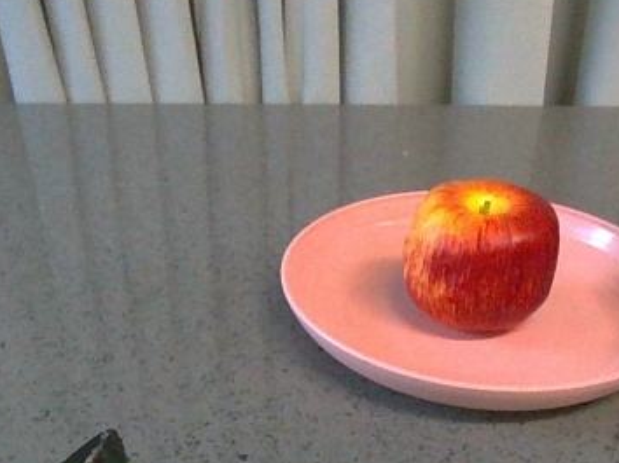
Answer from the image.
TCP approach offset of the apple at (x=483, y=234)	18.9 centimeters
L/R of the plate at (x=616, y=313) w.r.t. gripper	right
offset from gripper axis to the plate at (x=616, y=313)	right 12.5 centimeters, down 11.1 centimeters
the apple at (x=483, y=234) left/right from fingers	right 4.9 centimeters
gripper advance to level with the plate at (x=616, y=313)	21.4 centimeters
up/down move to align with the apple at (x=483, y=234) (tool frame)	down 5.6 centimeters
